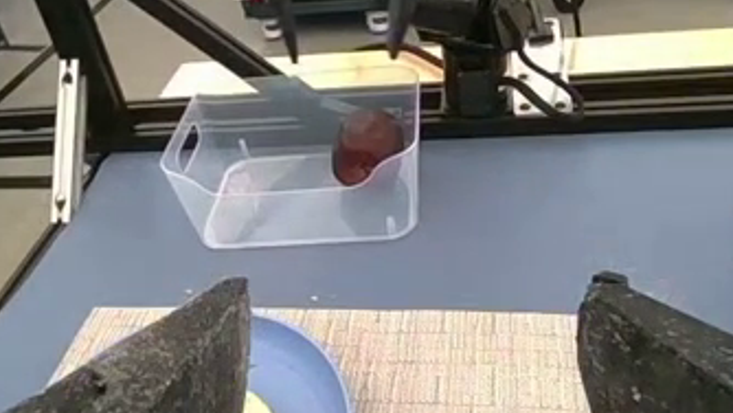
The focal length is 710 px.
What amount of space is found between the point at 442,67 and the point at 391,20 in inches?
7.89

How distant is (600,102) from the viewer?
2.066ft

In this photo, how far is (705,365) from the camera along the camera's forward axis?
75mm

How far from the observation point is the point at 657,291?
46.8 centimetres

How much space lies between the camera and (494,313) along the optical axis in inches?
18.64

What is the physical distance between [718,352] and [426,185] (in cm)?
51.4

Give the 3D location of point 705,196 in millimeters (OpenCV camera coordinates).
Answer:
(251, -8, 532)

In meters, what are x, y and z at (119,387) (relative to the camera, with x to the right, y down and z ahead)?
(-0.024, 0.018, 0.068)

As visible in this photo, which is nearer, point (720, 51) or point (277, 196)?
point (277, 196)

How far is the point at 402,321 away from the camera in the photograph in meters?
0.477

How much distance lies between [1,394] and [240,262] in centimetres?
18.8

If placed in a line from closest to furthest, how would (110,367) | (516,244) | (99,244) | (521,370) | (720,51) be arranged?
(110,367) → (521,370) → (516,244) → (99,244) → (720,51)

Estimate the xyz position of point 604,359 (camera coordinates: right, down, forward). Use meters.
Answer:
(0.032, 0.020, 0.096)

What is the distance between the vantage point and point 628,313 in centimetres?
9.1

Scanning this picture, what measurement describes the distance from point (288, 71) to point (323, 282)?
23.3 cm

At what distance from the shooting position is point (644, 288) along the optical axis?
471mm

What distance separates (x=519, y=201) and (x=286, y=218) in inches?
7.18

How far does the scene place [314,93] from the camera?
2.063 ft

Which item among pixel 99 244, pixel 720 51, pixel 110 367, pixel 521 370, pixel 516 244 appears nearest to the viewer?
pixel 110 367

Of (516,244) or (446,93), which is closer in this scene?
(516,244)

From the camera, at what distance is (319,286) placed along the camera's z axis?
0.515 meters

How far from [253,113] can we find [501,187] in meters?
0.232
